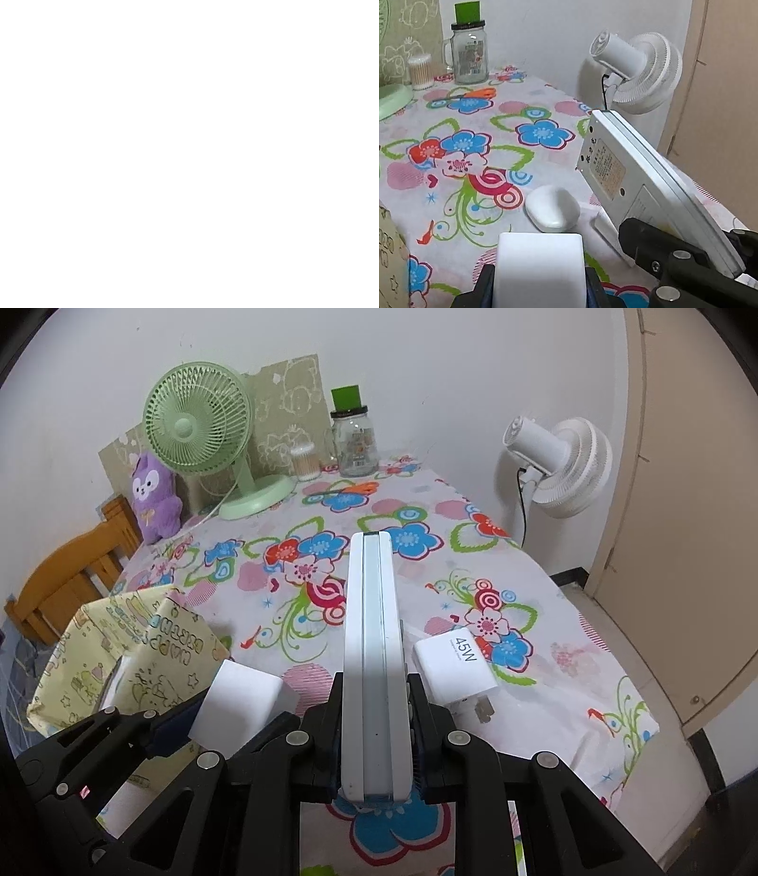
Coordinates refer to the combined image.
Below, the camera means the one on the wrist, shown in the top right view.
<question>Next: depth of pixel <529, 58> minus depth of the white plug charger near <537, 285>.</question>
<answer>652 mm</answer>
<question>Check: the white oval case near <553, 206> nearer than 130 mm to camera? Yes or no?</question>
<answer>No</answer>
<question>What is the Euclidean distance between the white oval case near <553, 206> and the white plug charger near <537, 285>?</question>
<answer>147 mm</answer>
<question>camera to pixel <609, 275> distance pls</question>
<answer>203 mm</answer>
<question>How far away does pixel <644, 242> sit from the point where this was shot?</question>
<answer>102 mm</answer>
<question>Tell me the distance from the camera to the flowered tablecloth near <466, 137>.</question>
<answer>355 mm</answer>
<question>Along the optical axis, what's the offset from pixel <441, 200> to pixel <410, 36>?</question>
<answer>253 mm</answer>
<question>Pixel <624, 184> — depth?</question>
<answer>133 mm</answer>
